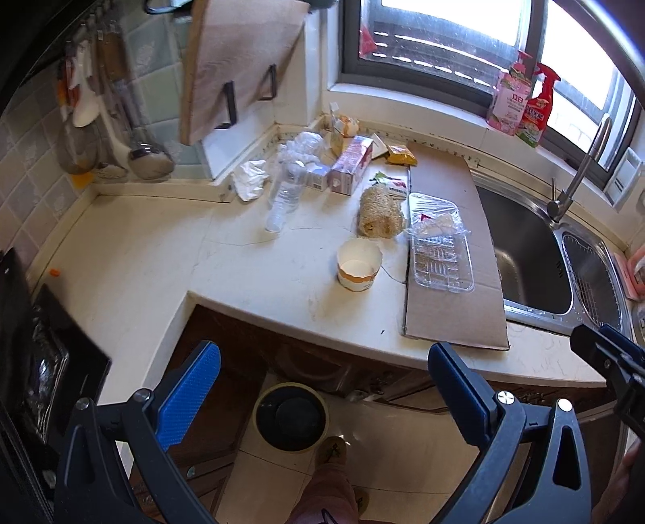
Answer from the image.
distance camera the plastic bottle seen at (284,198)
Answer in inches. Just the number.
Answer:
16.4
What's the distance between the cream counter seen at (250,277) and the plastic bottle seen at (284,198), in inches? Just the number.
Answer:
6.4
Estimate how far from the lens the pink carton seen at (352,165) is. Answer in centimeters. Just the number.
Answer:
40.5
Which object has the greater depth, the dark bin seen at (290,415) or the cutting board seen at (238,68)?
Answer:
dark bin
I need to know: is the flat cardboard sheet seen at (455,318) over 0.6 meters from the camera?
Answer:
No
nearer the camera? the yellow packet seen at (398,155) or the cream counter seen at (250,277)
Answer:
cream counter
